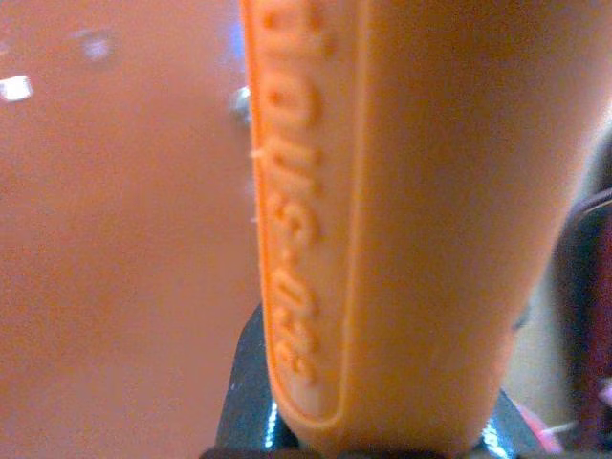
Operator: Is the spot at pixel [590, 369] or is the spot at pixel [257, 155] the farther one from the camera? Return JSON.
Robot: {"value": "spot at pixel [590, 369]"}
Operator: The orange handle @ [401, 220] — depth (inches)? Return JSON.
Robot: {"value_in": 2.0}
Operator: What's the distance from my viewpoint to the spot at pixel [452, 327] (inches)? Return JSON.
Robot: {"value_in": 2.2}
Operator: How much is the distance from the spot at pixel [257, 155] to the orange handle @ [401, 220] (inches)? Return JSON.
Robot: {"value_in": 1.0}
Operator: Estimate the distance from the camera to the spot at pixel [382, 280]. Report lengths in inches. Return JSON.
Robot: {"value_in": 2.1}
